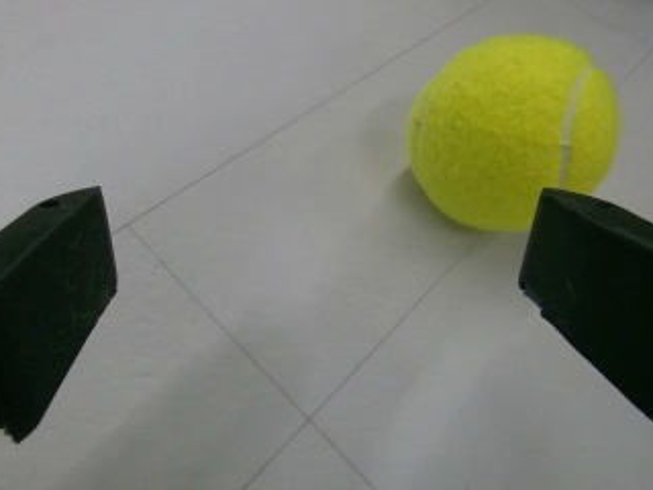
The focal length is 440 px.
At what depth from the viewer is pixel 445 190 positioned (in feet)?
0.501

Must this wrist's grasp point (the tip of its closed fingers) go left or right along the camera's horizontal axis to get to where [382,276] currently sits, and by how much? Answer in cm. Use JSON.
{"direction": "right", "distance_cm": 2.4}

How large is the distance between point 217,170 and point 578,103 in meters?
0.124

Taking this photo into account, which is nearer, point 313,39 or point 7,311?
point 7,311

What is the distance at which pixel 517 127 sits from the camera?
133 mm

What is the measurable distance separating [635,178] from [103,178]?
0.232 meters

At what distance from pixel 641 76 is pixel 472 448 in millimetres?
240

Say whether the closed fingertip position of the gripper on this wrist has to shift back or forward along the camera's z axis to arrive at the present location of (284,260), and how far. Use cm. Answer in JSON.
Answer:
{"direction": "forward", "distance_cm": 5.0}

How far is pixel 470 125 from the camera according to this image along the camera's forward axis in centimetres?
13.8

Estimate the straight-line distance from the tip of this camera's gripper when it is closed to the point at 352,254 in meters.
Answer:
0.058

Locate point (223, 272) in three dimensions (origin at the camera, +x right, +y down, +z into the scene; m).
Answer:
(-0.036, 0.010, 0.151)

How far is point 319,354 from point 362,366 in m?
0.014

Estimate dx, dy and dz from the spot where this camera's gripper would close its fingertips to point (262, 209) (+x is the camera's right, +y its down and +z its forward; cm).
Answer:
(-2.0, -0.9, 6.0)

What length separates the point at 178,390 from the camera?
129 mm

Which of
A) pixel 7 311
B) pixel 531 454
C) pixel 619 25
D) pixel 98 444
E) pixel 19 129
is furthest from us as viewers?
pixel 619 25

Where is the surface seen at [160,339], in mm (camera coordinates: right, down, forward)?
(-52, 30, 135)

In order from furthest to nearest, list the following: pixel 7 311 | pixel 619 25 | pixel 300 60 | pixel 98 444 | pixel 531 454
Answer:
pixel 619 25, pixel 300 60, pixel 531 454, pixel 98 444, pixel 7 311

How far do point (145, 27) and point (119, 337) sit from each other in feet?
0.546

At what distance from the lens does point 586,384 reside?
0.153 metres

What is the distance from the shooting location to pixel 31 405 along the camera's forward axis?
6.4 cm

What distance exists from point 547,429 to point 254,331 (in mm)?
97

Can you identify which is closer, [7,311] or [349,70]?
[7,311]

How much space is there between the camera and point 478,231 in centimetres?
18.0

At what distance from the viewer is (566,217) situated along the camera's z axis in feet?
0.281

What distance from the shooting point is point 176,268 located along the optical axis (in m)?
0.149

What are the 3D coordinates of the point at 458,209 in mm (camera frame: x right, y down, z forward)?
(45, -12, 156)
